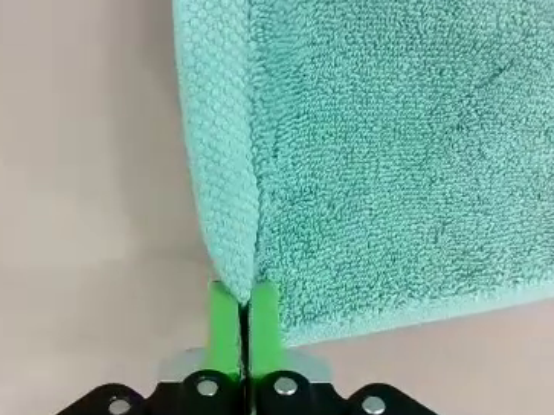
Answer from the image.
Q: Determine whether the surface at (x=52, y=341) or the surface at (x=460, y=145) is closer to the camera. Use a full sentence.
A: In the comparison between the surface at (x=52, y=341) and the surface at (x=460, y=145), the closer to the camera is the surface at (x=460, y=145).
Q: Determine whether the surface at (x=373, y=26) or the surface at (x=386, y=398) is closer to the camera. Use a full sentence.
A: In the comparison between the surface at (x=373, y=26) and the surface at (x=386, y=398), the closer to the camera is the surface at (x=386, y=398).
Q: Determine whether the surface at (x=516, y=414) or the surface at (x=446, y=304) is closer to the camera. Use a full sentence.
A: In the comparison between the surface at (x=516, y=414) and the surface at (x=446, y=304), the closer to the camera is the surface at (x=446, y=304).
